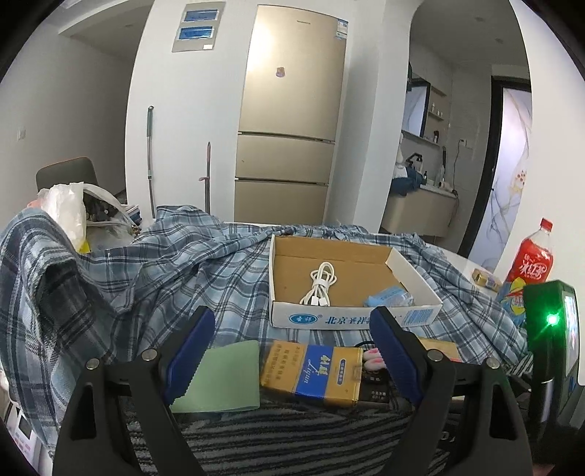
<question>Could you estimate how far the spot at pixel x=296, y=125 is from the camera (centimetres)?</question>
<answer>Roughly 105.4 cm</answer>
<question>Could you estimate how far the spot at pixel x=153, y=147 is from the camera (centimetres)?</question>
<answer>Roughly 132.3 cm</answer>
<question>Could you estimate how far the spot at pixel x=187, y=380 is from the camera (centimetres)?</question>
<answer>Roughly 6.8 cm</answer>
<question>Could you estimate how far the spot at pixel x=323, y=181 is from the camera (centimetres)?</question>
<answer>Roughly 123.0 cm</answer>
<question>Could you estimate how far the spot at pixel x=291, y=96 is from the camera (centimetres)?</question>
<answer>Roughly 97.1 cm</answer>
